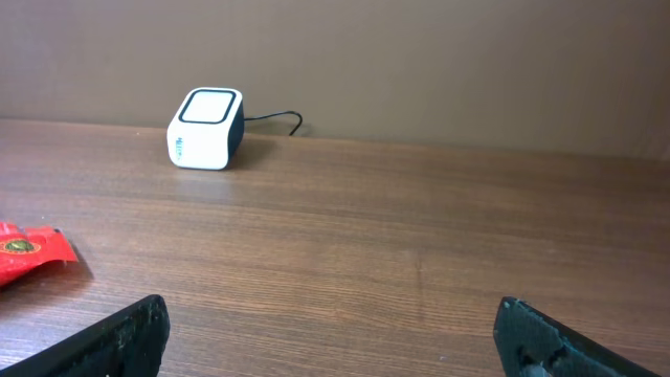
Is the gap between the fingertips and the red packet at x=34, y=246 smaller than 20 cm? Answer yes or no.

No

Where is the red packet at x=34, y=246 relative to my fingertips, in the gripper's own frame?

27.2 cm left, 10.5 cm down, 18.2 cm forward

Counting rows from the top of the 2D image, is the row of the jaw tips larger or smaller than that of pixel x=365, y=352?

Smaller

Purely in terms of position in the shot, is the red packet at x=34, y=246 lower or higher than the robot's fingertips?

Higher

